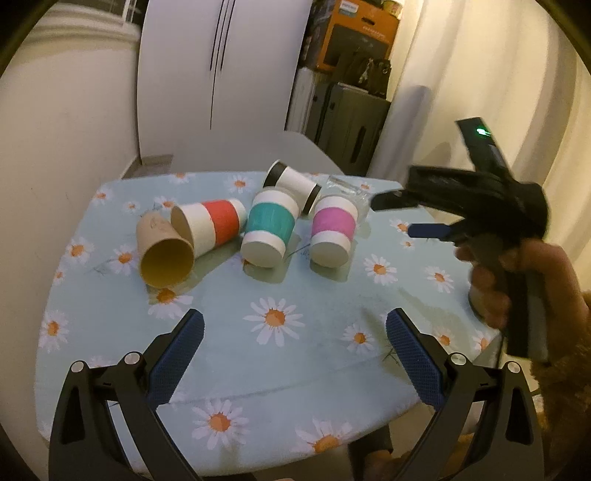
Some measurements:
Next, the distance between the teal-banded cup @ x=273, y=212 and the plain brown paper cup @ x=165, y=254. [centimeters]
Roughly 14.8cm
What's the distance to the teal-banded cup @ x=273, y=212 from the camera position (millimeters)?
Roughly 287mm
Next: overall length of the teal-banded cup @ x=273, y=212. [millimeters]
Roughly 107mm
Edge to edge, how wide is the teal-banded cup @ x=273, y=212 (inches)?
Roughly 2.3in
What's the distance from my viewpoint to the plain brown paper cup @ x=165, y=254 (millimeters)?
Roughly 247mm
